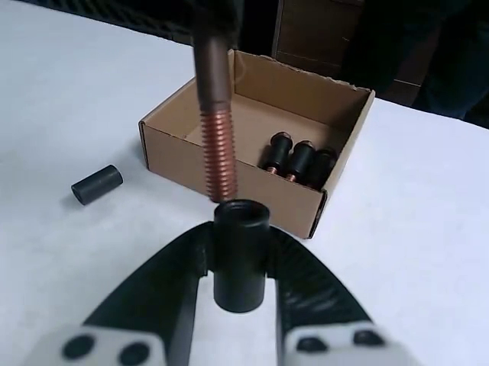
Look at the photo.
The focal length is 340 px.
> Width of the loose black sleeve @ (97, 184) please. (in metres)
Maybe 0.018 metres.
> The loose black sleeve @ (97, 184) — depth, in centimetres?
Its depth is about 26.7 centimetres.
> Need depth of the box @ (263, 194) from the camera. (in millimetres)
255 millimetres.
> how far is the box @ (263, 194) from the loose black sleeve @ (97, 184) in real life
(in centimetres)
Best guess: 12.9 centimetres.
